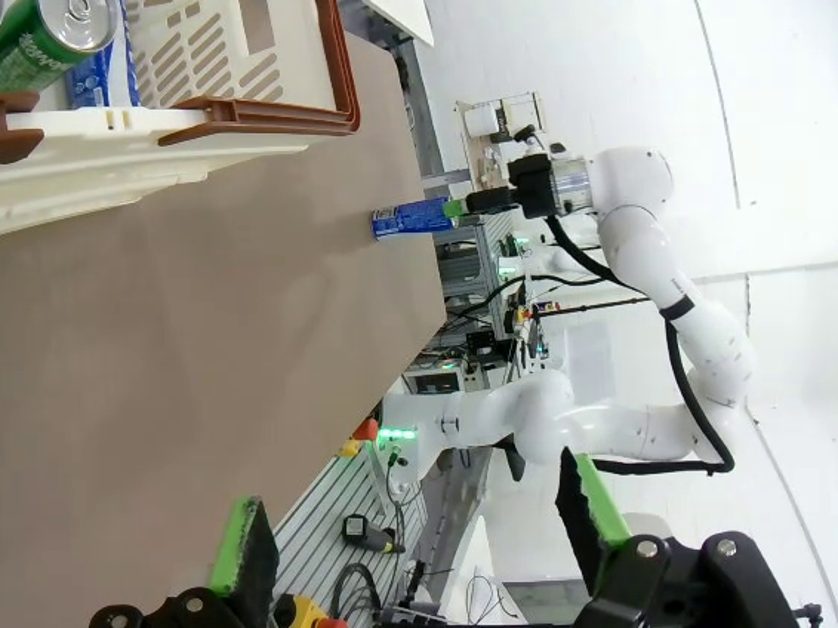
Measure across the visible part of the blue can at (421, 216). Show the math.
Real span ≈ 14.6 cm
Edges: (372, 223), (462, 211)
Span in pixels = √((462 - 372)² + (223 - 211)²) = 91 px
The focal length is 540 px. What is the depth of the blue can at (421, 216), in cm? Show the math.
Depth = focal length × real span / span in pixels = 540 × 14.6 / 91 = 86.6 cm
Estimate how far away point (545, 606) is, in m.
1.19
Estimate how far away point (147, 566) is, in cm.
36.4
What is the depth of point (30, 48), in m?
0.19
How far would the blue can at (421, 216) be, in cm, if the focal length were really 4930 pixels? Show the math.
Depth = focal length × real span / span in pixels = 4930 × 14.6 / 91 = 791.0 cm
